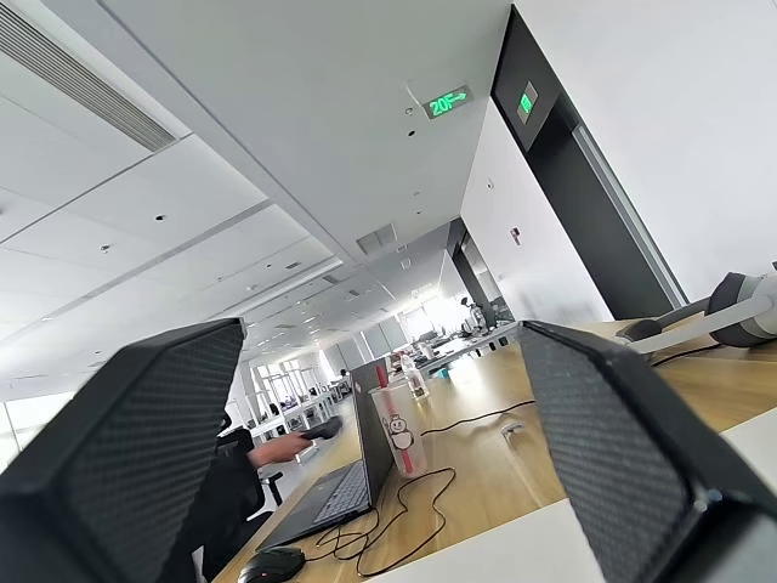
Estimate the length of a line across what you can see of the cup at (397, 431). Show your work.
Real span: about 6.6 cm
Edges: (386, 436), (419, 424)
Span in the image = sqrt((419 - 386)^2 + (436 - 424)^2) = 35 px
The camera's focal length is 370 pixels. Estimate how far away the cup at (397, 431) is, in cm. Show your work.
Distance = focal length * real span / span in the image = 370 * 6.6 / 35 = 69.8 cm
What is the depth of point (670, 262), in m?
1.914
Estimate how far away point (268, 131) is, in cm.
222.4
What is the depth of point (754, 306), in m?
0.542
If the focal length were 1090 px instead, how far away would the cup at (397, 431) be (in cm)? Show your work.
Distance = focal length * real span / span in the image = 1090 * 6.6 / 35 = 205.5 cm
